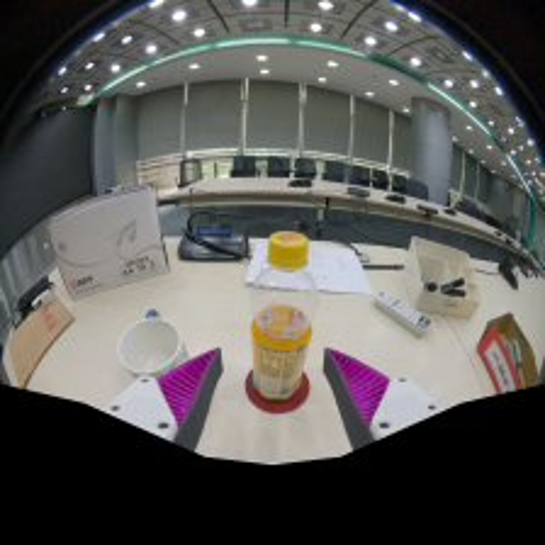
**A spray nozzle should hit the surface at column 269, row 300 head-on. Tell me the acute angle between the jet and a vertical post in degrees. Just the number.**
73

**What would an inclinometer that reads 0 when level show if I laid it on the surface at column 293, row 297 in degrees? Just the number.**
66

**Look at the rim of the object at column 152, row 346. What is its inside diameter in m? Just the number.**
0.089

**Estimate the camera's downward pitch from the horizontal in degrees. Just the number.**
32

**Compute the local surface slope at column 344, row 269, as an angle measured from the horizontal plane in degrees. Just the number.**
3

